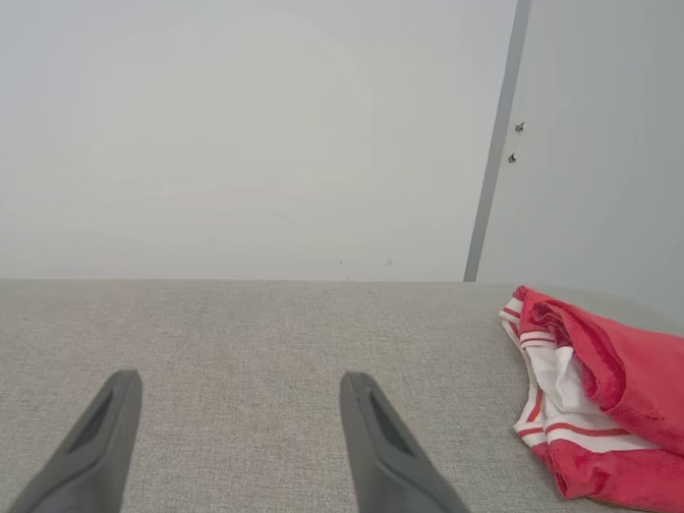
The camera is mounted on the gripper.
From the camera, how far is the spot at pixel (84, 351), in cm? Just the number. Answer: 32.7
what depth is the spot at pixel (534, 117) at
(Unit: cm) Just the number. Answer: 70.5
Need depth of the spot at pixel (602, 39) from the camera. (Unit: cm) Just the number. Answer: 67.2
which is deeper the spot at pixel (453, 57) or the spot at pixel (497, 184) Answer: spot at pixel (497, 184)
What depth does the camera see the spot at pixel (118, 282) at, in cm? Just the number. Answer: 45.0
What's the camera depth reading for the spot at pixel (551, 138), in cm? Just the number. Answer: 72.0
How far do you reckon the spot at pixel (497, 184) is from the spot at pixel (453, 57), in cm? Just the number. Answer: 18.7
